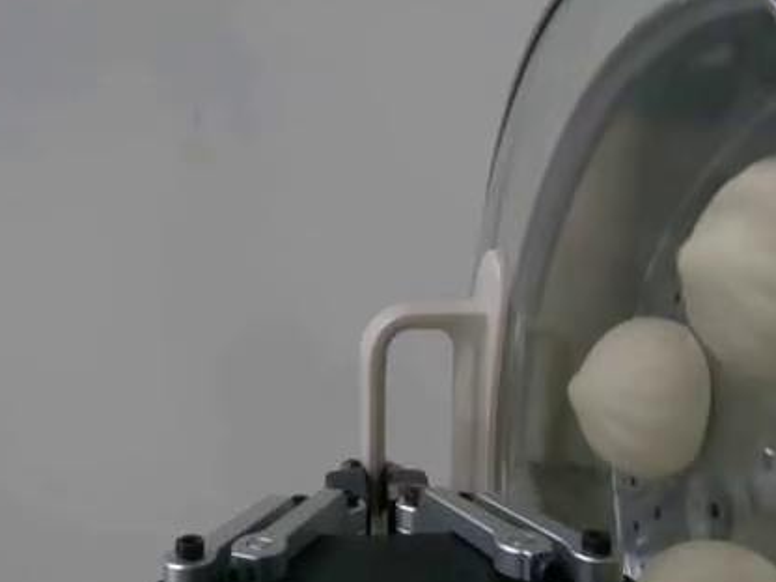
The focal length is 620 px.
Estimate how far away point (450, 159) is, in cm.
52.5
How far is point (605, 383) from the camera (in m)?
0.286
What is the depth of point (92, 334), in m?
0.563
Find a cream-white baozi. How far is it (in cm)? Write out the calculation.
Pixel: (640, 383)
Opposite edges: (612, 330), (681, 469)
Apparent size = √((681 − 612)² + (469 − 330)²) = 155 px
Real size ≈ 7.0 cm
Depth = focal length × real size ÷ apparent size = 620 × 7.0 ÷ 155 = 28.0 cm
